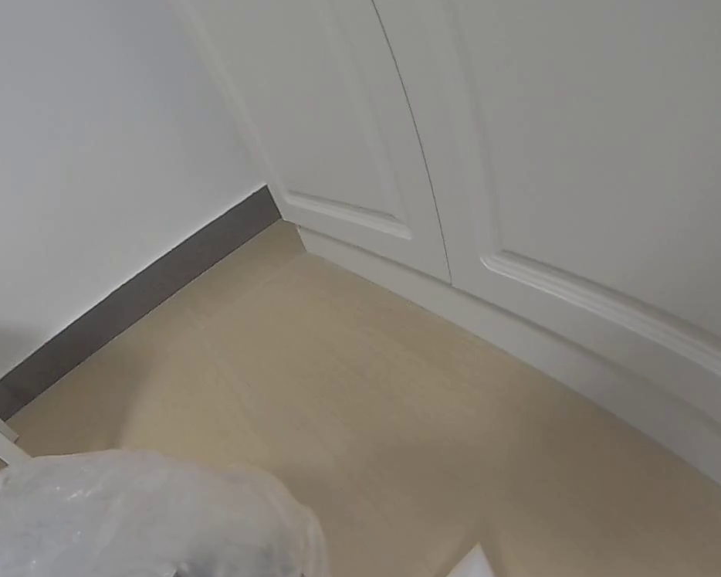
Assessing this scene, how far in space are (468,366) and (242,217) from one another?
0.639 meters

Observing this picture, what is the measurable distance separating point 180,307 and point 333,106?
0.569 m

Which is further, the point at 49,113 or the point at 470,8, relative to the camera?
the point at 49,113

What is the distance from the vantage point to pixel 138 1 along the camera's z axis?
0.622 meters

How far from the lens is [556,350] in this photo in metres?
0.413

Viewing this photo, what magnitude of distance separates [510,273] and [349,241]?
276 mm

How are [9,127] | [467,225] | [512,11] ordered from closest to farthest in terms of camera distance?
[512,11]
[467,225]
[9,127]

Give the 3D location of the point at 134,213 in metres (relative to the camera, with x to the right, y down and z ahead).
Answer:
(-0.464, -0.170, 0.745)

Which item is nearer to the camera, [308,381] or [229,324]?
[308,381]

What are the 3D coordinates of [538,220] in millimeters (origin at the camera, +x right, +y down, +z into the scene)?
(147, -56, 330)

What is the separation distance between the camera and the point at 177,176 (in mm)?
787

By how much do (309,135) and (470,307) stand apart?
0.294 metres

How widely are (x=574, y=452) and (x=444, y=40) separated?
0.378m

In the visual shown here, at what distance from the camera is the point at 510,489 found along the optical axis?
0.362 m

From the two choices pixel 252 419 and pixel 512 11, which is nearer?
pixel 512 11

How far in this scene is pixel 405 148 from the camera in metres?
0.397

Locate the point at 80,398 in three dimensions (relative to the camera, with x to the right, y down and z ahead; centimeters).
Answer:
(-55.1, 21.8, 64.3)

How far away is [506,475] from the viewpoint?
375 mm

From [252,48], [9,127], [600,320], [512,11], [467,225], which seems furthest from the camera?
[9,127]

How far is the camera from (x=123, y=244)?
2.452ft

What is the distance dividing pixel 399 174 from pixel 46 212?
0.677 metres

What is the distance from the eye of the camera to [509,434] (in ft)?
1.343

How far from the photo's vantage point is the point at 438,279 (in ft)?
1.693
